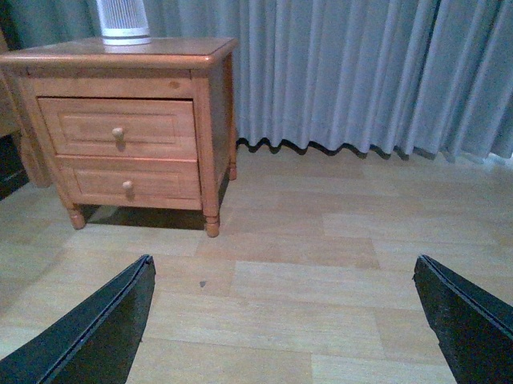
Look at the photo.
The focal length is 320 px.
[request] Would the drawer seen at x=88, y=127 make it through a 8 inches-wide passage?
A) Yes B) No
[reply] A
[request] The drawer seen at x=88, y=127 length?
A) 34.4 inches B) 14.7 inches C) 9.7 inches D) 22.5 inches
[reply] B
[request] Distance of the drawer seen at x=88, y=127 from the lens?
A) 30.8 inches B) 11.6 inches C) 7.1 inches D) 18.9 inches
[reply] A
